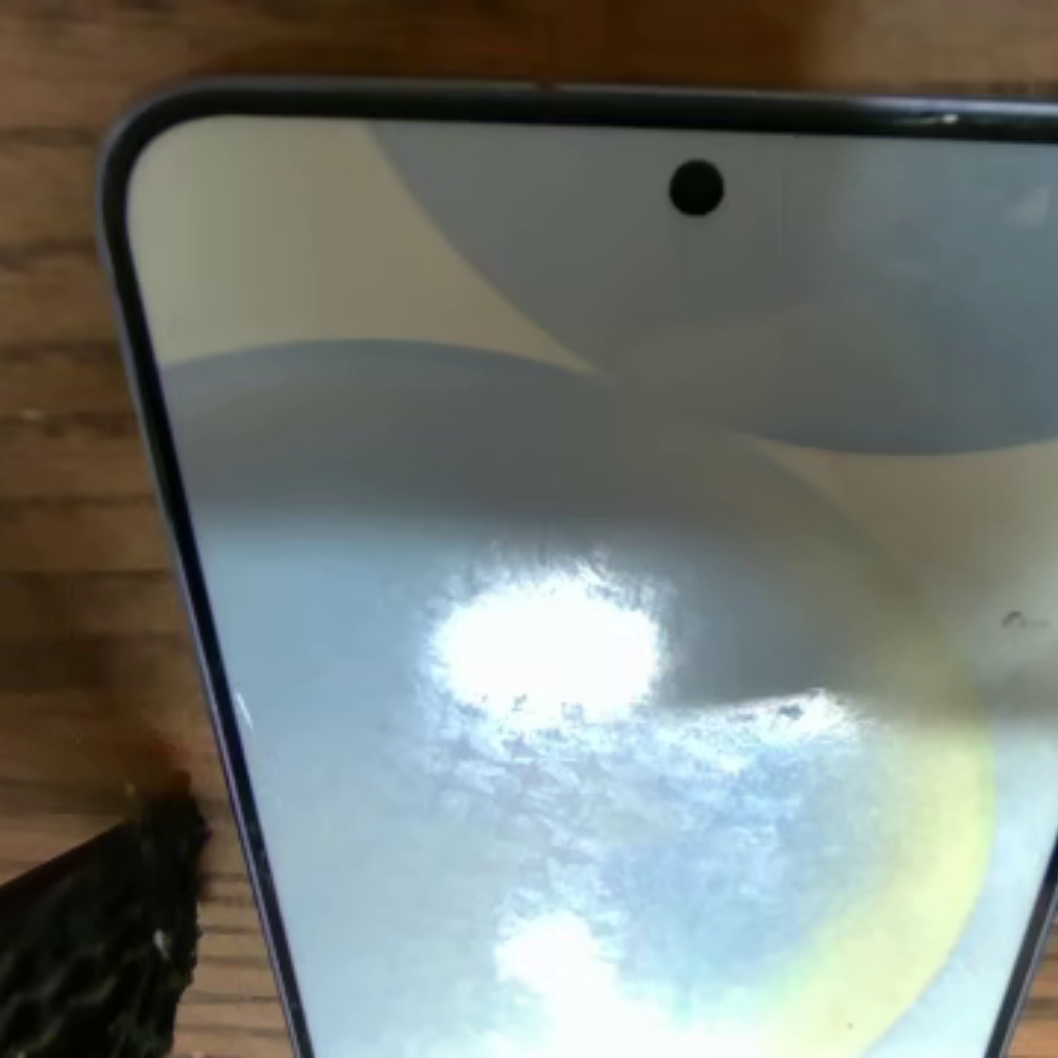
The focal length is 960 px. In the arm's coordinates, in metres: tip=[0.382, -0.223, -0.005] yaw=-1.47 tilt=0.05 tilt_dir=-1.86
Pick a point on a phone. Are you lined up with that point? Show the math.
Phone: pixel (680, 398)
Where the gripper would land: (652, 867)
Error right in the picture: about 0.001 m
Error up in the picture: about 0.051 m
Picture right, in the arm's axes = (cos(yaw), sin(yaw)) = (cos(-1.47), sin(-1.47)) = (0.101, -0.995)
Picture up, in the arm's axes = (-sin(yaw), cos(yaw)) = (0.995, 0.101)
Move = error right * picture right + error up * picture up = 0.001 * (0.101, -0.995) + 0.051 * (0.995, 0.101) = (0.051, 0.004) m
New position = tip + move = (0.382, -0.223) + (0.051, 0.004) = (0.433, -0.219) m
Distance to move = sqrt(0.051^2 + 0.004^2) = 0.051 m
Lined up (within 0.02 m)? 0.051 >= 0.02, so no
